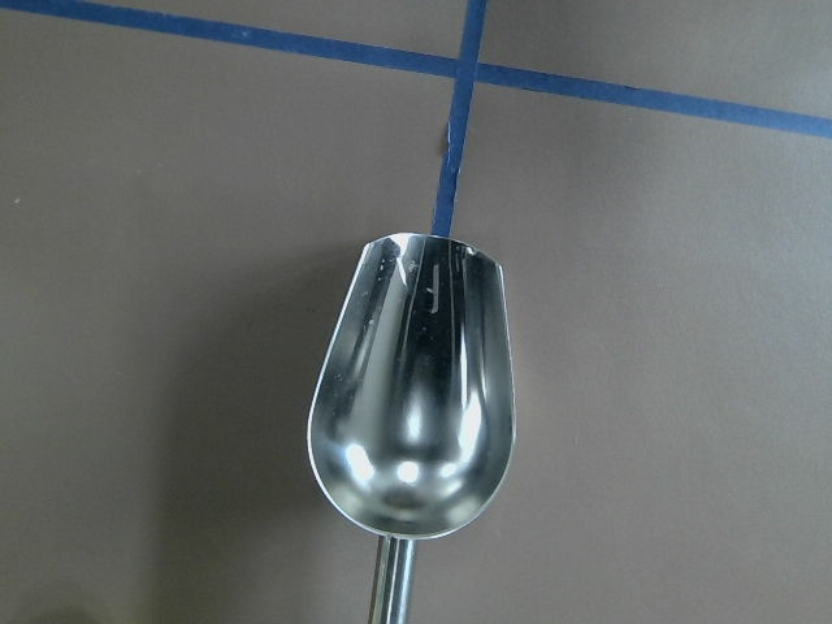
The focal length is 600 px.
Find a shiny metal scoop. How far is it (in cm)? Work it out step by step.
Location: (414, 404)
Opposite edges: (383, 534), (461, 243)
Apparent span = √((461 - 383)² + (534 - 243)²) = 301 px
True span ≈ 14.6 cm
Depth = focal length × true span / apparent span = 600 × 14.6 / 301 = 29.1 cm
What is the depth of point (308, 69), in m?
0.32
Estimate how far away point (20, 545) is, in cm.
32.3
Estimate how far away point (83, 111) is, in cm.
31.8
